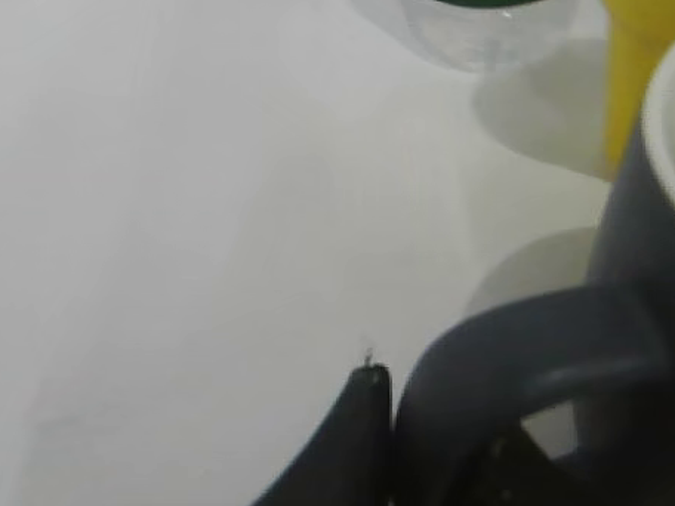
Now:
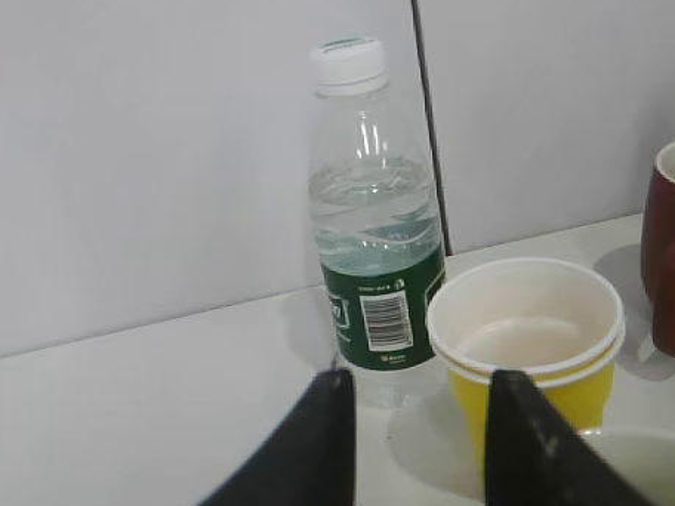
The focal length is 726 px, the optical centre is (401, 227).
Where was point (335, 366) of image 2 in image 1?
[404, 23]
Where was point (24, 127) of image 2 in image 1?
out of view
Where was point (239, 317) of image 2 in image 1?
out of view
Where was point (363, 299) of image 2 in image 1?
out of view
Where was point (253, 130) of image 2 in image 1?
out of view
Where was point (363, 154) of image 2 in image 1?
out of view
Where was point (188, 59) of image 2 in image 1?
out of view
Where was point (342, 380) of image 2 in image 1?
on the gripper
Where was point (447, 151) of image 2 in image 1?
out of view
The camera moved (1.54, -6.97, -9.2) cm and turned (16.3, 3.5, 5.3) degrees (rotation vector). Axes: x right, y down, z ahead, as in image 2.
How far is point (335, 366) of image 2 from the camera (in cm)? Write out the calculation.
Match in image 1: (404, 23)
Lens distortion: small
With the camera's turn undone = (404, 23) rotated by (-16.3, -3.5, -5.3) degrees = (351, 237)
Disparity in y = 237 - 366 = -129 px
Pixels from centre = 237 - 227 = 10 px
Depth = (focal length × move down - pixels from centre × move ahead) / disparity = (726 × (-6.97) - 10 × (-9.2)) / (-129) = (-5060.22 - (-92)) / (-129) = -4968.22 / (-129) = 38.5 cm
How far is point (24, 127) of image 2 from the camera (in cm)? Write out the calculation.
Match in image 1: out of view, so can't triangulate
Depth ≈ 38.8 cm
